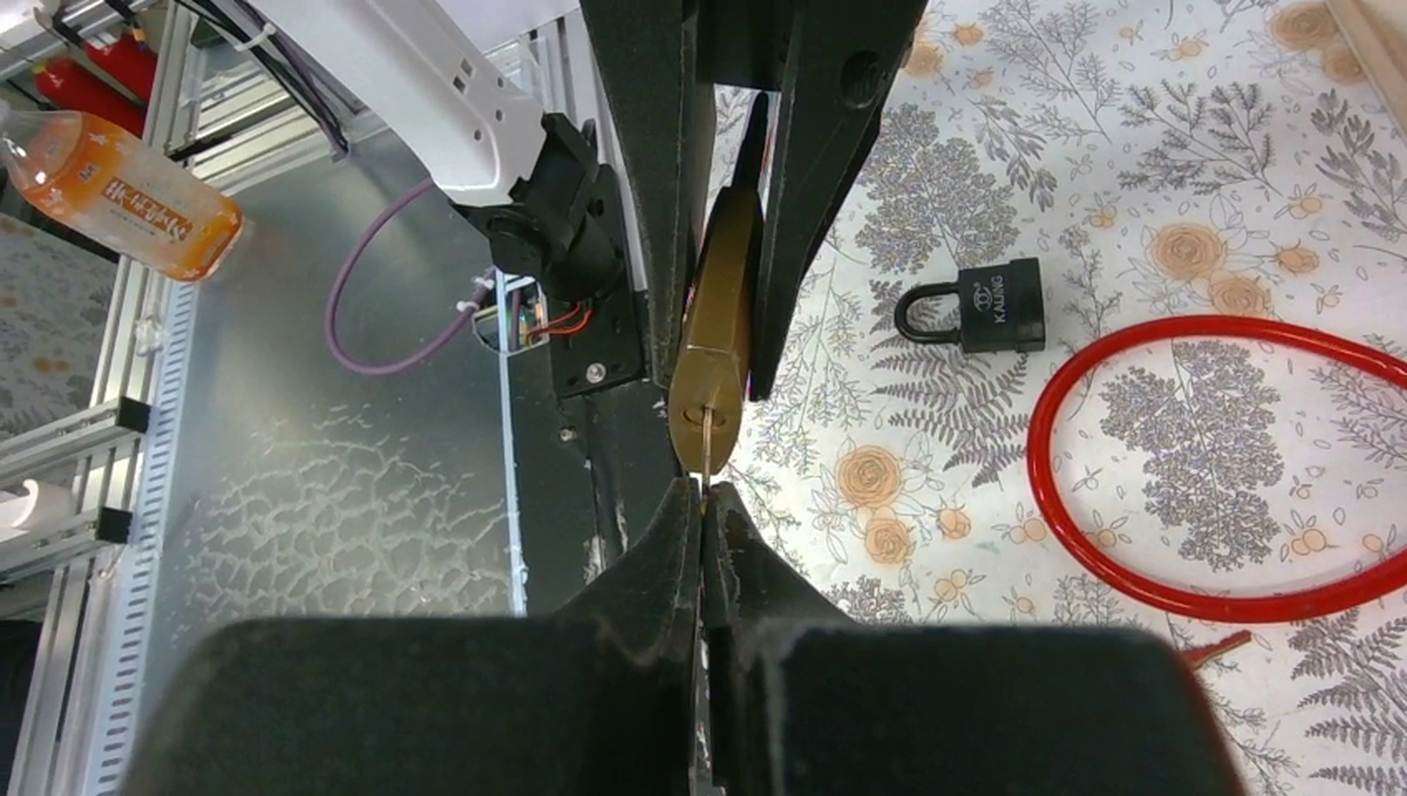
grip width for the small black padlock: 0.053 meters
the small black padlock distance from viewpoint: 0.435 meters
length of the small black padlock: 0.088 meters
